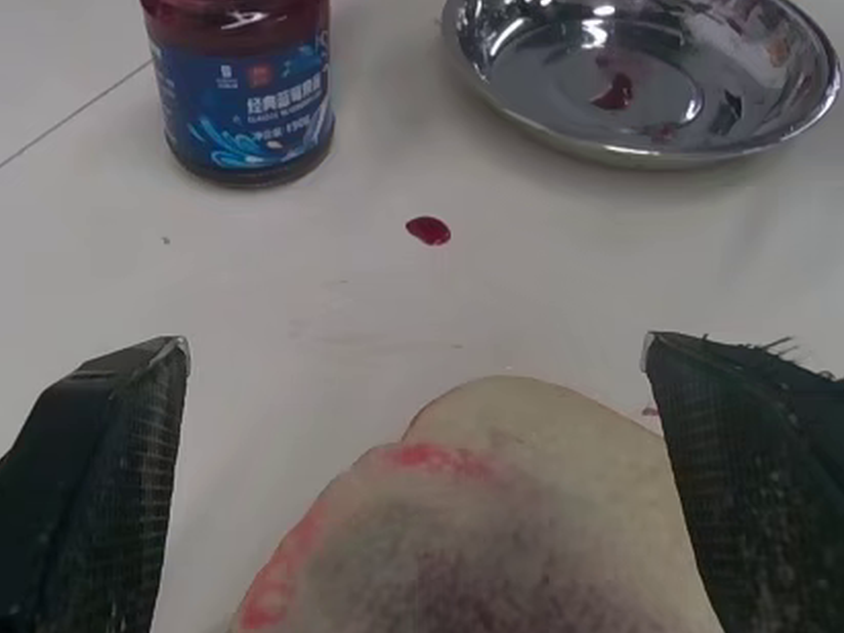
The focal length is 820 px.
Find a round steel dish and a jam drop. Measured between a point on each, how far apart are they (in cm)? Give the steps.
Round steel dish: pixel (701, 17), depth ≈ 32.5 cm
Jam drop: pixel (429, 230), depth ≈ 26.4 cm
Offset across the image ≈ 14.9 cm
Depth offset = 32.5 - 26.4 = 6.1 cm
Straight-line distance = √(offset across the image² + depth offset²) = √(14.9² + 6.1²) = 16.1 cm
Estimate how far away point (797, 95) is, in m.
0.28
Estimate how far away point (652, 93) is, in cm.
30.6
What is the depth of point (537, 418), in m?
0.20
